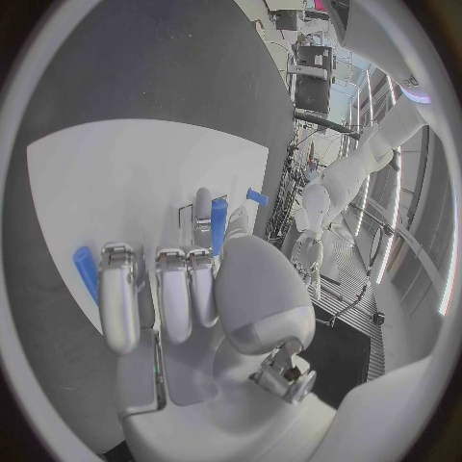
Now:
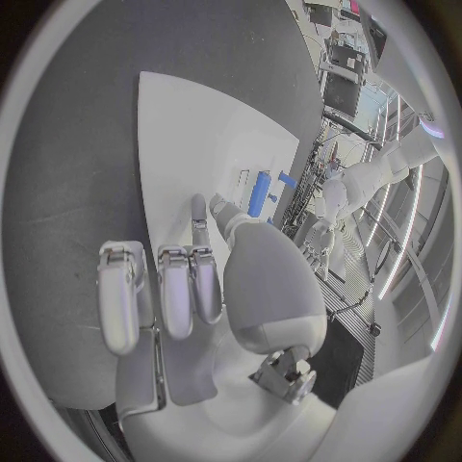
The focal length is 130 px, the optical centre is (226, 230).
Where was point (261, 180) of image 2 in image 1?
[214, 210]
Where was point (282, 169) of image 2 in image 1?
[250, 187]
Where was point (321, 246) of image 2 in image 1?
[310, 261]
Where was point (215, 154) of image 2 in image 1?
[138, 200]
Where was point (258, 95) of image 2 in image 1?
[195, 107]
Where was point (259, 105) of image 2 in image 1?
[198, 119]
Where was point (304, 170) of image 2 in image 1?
[281, 179]
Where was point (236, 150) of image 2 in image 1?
[171, 185]
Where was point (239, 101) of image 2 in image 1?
[162, 123]
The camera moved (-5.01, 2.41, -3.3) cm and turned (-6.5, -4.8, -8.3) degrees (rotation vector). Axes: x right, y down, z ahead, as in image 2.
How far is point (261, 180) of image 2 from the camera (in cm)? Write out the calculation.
Same point in image 1: (214, 210)
Lens distortion: too large to triangulate
Estimated depth ≈ 18.8 cm
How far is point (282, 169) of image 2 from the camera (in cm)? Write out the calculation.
Same point in image 1: (250, 187)
Lens distortion: too large to triangulate
Estimated depth ≈ 28.8 cm
